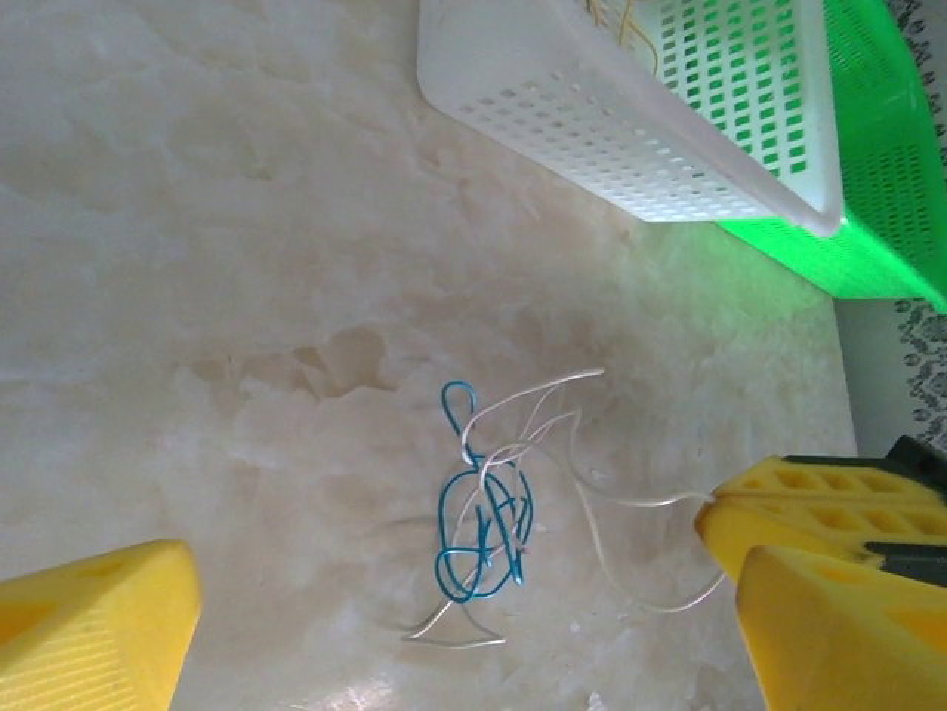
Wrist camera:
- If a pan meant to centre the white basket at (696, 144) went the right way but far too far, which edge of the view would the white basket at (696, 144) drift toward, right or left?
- left
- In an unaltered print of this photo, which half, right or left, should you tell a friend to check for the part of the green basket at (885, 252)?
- right
